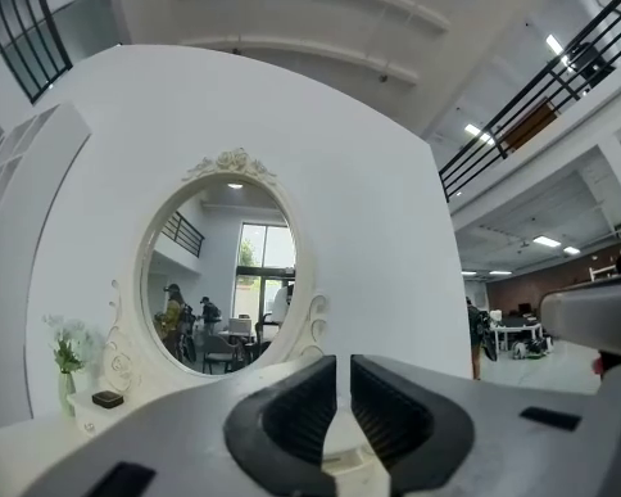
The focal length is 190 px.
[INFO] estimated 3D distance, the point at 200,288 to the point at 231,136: 53 centimetres
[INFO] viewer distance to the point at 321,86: 90 centimetres
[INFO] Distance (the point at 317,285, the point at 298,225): 18 centimetres
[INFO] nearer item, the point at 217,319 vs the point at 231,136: the point at 217,319
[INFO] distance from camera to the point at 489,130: 185 centimetres
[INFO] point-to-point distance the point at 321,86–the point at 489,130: 282 centimetres
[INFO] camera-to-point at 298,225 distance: 54 centimetres
